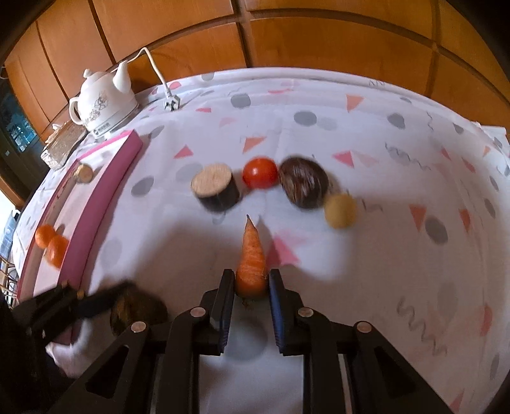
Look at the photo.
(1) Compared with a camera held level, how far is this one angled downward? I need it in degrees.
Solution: 53
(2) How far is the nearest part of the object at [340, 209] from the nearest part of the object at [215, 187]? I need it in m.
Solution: 0.068
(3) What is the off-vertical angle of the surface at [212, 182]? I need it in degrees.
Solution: 84
